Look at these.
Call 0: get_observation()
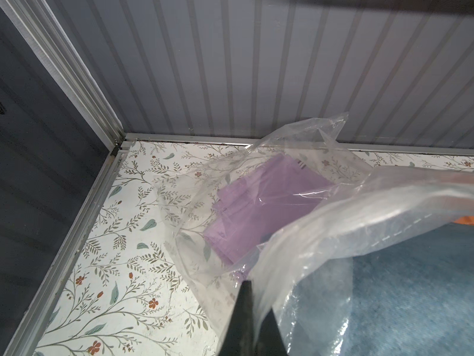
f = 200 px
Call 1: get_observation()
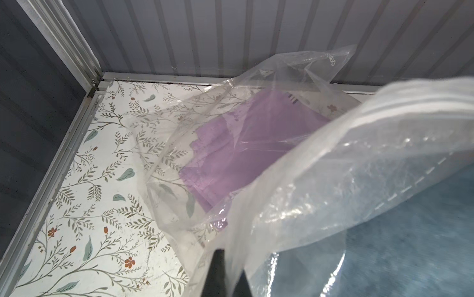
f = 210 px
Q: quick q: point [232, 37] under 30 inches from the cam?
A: Yes
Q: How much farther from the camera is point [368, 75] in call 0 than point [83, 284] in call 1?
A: 3.8 inches
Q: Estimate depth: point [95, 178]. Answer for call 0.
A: 21.0 inches
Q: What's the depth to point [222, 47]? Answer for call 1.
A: 17.6 inches
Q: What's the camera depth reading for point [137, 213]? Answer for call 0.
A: 17.0 inches
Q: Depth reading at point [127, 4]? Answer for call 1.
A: 14.9 inches
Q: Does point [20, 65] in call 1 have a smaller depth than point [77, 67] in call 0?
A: Yes
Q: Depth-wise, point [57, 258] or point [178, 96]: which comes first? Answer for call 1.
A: Point [57, 258]
